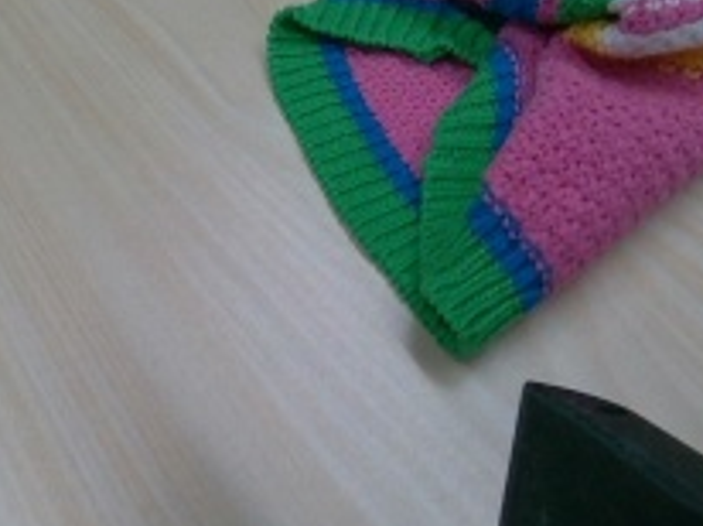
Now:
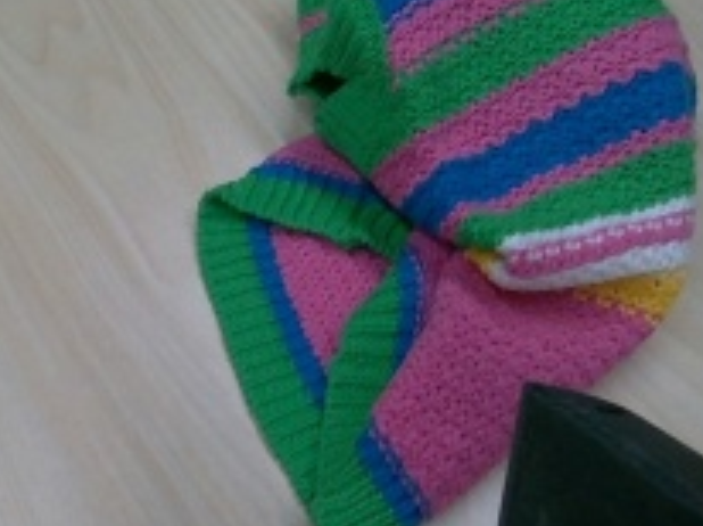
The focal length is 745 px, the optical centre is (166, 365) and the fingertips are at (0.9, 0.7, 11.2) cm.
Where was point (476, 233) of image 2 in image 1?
out of view
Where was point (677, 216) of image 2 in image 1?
out of view
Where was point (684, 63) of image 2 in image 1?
out of view
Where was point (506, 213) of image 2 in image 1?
out of view
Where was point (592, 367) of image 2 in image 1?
out of view
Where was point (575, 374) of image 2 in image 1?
[696, 142]
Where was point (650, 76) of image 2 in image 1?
out of view
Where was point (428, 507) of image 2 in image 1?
[550, 275]
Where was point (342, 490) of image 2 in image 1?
[454, 266]
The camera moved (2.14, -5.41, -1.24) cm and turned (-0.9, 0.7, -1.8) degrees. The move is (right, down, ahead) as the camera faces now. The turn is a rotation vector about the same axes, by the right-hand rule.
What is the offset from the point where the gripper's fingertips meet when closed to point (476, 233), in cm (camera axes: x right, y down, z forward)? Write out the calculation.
Same point in image 1: out of view, so can't triangulate
Estimated depth ≈ 18.8 cm
Right of the camera = (x - centre x) * depth / focal length = (476 - 166) * 18.8 / 745 = 7.8 cm
Down from the camera = (y - centre y) * depth / focal length = (233 - 365) * 18.8 / 745 = -3.3 cm
Offset = (right, down, depth) - fingertips = (7.8, -3.3, 18.8) - (0.9, 0.7, 11.2) = (6.9, -4.0, 7.6) cm
Between the fingers? no
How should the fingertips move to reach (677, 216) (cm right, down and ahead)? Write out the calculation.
Same point in image 1: out of view, so can't triangulate
Estimated depth ≈ 18.8 cm
Right of the camera ≈ 13.1 cm
Down from the camera ≈ -3.8 cm
Offset = (right, down, depth) - fingertips = (13.1, -3.8, 18.8) - (0.9, 0.7, 11.2) = (12.2, -4.5, 7.6) cm
Between the fingers? no
